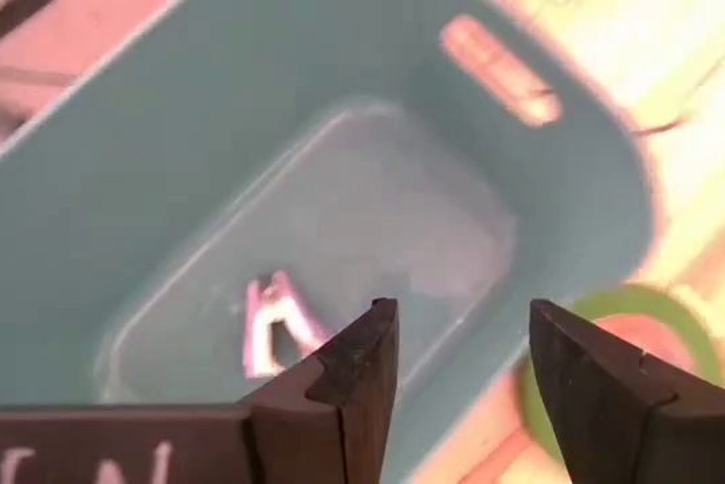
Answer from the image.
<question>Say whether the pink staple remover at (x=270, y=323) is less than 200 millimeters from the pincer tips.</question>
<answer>Yes.</answer>
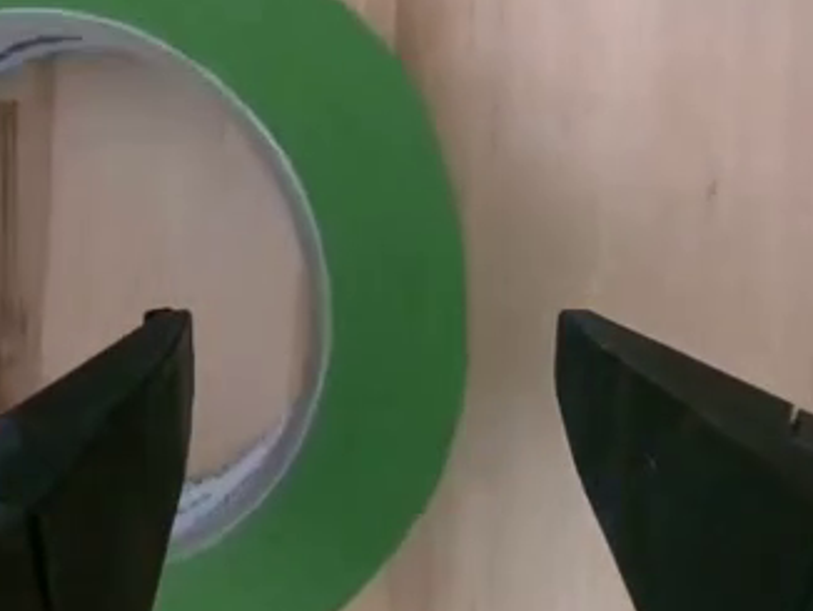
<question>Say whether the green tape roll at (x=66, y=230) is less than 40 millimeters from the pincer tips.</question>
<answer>No.</answer>
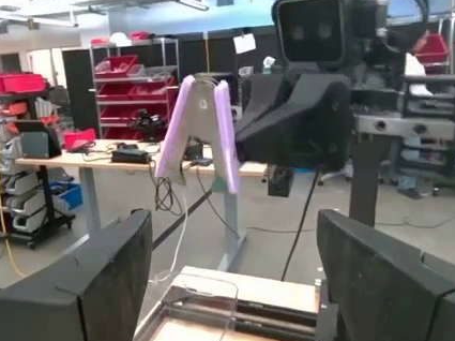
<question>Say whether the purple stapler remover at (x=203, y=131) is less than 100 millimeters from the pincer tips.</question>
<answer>Yes.</answer>
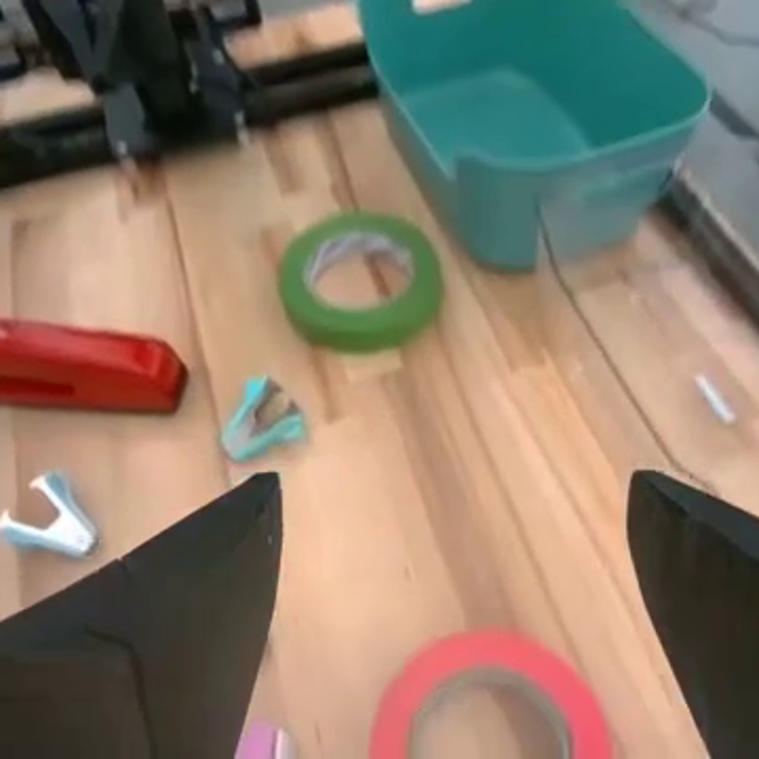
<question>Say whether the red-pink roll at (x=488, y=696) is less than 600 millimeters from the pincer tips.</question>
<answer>Yes.</answer>
